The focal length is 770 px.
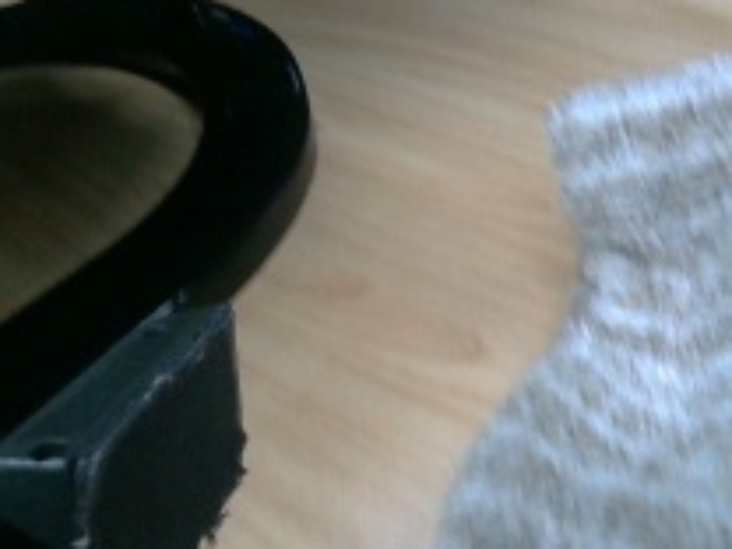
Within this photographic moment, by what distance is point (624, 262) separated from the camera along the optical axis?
169 mm

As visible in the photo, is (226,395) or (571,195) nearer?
(226,395)

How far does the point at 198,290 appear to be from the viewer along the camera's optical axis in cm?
22.2

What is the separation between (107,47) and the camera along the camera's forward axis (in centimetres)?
35.1

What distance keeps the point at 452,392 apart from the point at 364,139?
0.12 metres

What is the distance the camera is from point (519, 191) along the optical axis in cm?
25.2

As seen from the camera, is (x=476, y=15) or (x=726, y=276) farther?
(x=476, y=15)

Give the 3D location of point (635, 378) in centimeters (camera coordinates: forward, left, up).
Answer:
(15.1, -5.5, -2.1)

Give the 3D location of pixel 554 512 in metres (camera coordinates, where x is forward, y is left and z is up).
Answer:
(0.129, -0.033, -0.042)

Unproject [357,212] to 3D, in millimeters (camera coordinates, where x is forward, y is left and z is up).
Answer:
(255, 2, 20)

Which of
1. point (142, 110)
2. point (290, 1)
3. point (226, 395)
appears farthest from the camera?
point (290, 1)

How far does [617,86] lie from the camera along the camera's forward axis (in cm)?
16.7

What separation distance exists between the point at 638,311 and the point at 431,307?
0.07m

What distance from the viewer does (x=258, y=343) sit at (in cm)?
21.7

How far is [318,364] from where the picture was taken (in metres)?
0.21

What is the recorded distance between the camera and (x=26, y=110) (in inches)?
13.07

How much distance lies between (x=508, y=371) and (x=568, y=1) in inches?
8.90

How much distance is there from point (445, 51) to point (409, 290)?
0.15 m

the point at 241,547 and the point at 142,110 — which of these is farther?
the point at 142,110

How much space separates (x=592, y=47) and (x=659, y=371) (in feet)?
0.68

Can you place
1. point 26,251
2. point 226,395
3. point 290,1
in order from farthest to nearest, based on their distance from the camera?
point 290,1 → point 26,251 → point 226,395

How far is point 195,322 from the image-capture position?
0.10 meters

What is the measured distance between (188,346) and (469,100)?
0.763ft
